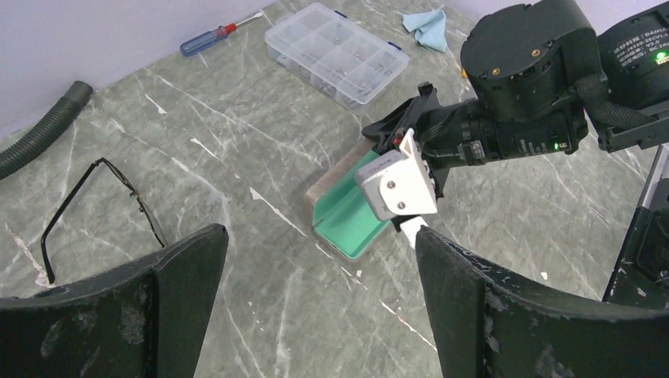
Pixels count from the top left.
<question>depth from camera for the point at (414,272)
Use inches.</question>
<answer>I'd estimate 16.3 inches.</answer>
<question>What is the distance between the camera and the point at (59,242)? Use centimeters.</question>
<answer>The camera is 37.5 centimeters from the point at (59,242).</answer>
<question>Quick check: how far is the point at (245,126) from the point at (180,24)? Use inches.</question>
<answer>I get 8.2 inches.</answer>
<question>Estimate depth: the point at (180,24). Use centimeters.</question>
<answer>Somewhere near 53.0 centimeters.</answer>
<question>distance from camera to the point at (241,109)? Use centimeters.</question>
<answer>50.6 centimeters or so.</answer>
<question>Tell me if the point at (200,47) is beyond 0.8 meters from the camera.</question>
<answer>No</answer>
